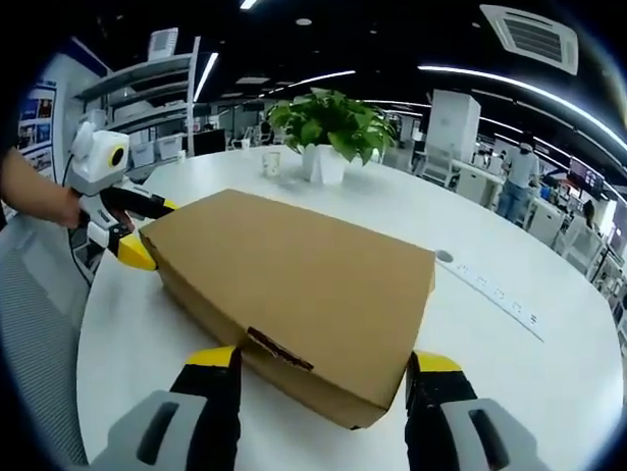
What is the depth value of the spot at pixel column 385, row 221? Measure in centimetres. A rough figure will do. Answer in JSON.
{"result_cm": 45}
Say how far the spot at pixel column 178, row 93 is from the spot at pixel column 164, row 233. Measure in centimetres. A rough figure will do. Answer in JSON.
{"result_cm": 440}
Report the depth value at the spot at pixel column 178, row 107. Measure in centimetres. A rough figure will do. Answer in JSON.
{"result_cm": 152}
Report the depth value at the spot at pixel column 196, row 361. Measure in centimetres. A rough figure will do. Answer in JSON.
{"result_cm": 8}
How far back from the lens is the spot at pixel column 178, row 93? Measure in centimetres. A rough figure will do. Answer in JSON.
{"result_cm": 277}
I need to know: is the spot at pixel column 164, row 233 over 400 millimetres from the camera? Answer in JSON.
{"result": false}
